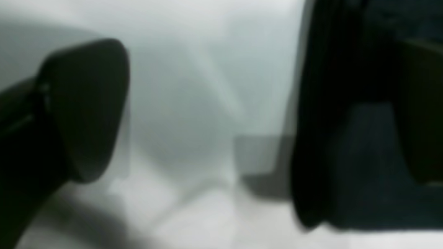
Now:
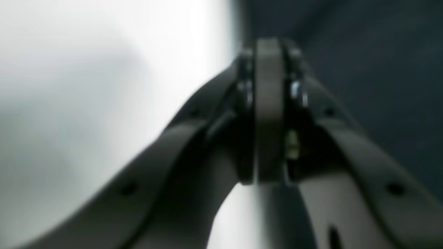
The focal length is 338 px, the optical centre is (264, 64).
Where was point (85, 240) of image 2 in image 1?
on the gripper
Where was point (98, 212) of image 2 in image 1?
on the gripper
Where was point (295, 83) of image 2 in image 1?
on the gripper
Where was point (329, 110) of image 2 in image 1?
on the gripper
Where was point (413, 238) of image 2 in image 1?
on the gripper
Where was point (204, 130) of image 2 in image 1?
on the gripper
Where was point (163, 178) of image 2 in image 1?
on the gripper
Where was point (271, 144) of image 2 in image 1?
moved
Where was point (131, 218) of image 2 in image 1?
on the gripper
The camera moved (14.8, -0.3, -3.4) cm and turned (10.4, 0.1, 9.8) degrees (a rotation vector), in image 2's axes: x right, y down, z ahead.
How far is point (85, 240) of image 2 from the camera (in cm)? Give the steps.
Same point in image 1: it moves with the camera, so can't triangulate
Depth ≈ 5.2 cm
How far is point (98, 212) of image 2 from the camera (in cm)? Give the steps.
Same point in image 1: it moves with the camera, so can't triangulate
Depth ≈ 5.8 cm
